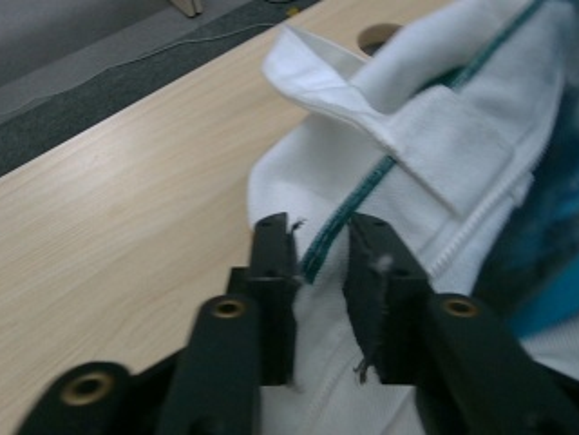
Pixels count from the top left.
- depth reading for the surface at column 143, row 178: 26.8 cm
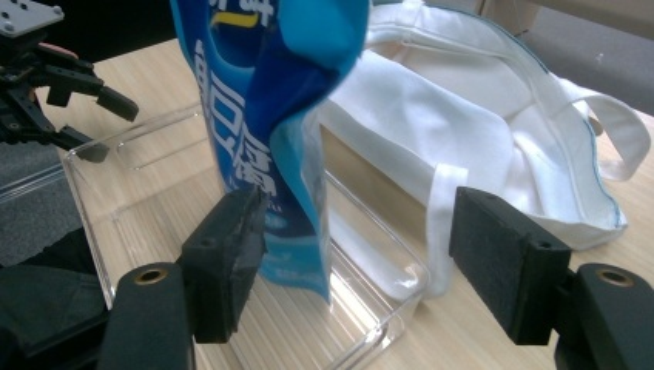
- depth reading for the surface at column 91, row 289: 35.3 cm
